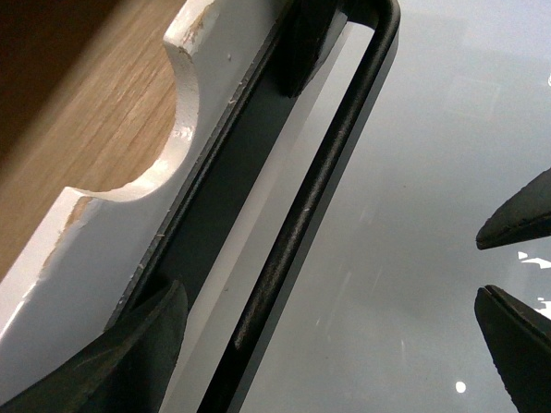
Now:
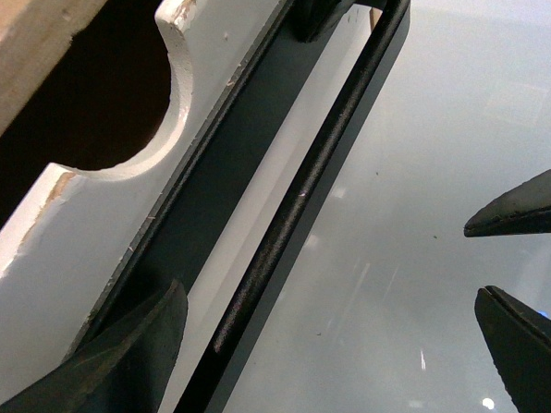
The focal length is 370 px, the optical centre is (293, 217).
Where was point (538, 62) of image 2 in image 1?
[415, 45]
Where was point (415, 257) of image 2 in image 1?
hidden
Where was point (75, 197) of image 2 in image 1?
moved
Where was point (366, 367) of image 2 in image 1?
hidden
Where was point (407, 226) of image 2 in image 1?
hidden
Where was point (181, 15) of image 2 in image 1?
moved
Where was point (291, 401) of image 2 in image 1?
[201, 343]
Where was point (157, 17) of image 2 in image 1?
moved
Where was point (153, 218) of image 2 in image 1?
moved
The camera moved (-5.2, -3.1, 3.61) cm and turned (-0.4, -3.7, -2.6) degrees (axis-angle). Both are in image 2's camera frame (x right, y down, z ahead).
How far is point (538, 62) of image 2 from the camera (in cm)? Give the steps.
Same point in image 1: (415, 45)
Lens distortion: small
Corrected for the turn = (415, 45) rotated by (0.4, 3.7, 2.6) degrees = (451, 44)
Shift in x = 451 - 538 = -87 px
Pixels from centre = 451 - 293 = 158 px
Depth = (focal length * move right - pixels from centre * move ahead) / shift = (370 * (-5.2) - 158 * 3.61) / (-87) = (-1924 - 570.38) / (-87) = -2494.38 / (-87) = 28.7 cm
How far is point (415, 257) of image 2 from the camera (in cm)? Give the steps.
Same point in image 1: hidden, so can't triangulate
Depth ≈ 24.8 cm
